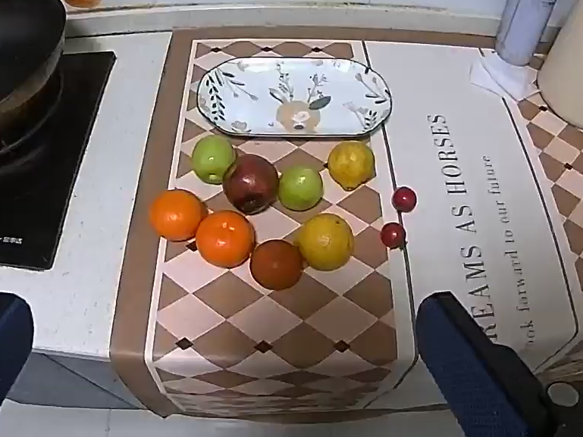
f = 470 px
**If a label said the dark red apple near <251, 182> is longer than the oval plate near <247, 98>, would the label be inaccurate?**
yes

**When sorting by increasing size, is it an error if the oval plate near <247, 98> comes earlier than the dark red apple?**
yes

